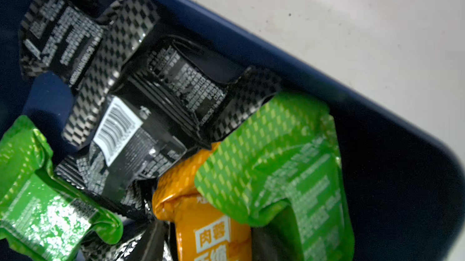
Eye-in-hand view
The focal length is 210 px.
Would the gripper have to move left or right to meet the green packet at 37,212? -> Left.
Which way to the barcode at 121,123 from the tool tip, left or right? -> Left.
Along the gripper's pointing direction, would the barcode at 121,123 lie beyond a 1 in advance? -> Nope.
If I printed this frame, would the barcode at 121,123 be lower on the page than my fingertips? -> Nope.
